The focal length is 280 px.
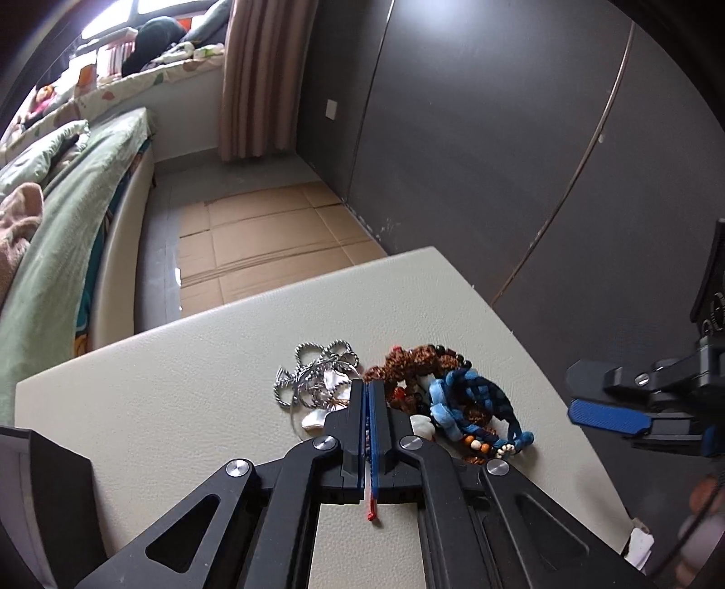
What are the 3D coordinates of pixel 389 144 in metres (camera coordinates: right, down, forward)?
(0.076, -0.531, 0.751)

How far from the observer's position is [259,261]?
821mm

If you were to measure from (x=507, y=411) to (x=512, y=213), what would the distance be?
501 mm

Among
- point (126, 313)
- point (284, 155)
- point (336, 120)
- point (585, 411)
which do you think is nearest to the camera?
point (585, 411)

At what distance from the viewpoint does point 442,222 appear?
68.2cm

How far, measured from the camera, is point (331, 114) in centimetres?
96.2

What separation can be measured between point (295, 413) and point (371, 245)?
33.99 inches

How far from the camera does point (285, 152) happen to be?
4.445 feet

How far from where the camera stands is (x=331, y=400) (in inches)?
6.15

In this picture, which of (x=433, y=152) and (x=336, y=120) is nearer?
(x=433, y=152)

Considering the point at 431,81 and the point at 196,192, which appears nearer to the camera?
the point at 431,81

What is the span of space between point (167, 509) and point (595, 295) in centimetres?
62.3

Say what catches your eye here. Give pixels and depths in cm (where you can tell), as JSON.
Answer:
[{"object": "cream table", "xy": [181, 399], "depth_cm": 13.6}, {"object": "blue braided bracelet", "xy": [471, 403]}, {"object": "brown seed-bead bracelet", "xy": [408, 367]}, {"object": "red cord", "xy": [372, 512]}, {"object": "dark box", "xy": [49, 507]}, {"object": "silver chain", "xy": [313, 376]}]

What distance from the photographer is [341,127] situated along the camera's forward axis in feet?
3.075

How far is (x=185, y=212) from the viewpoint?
919 mm

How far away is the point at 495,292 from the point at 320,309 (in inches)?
20.88

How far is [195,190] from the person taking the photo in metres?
1.024

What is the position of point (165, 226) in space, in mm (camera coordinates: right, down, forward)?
(-778, -345, 846)
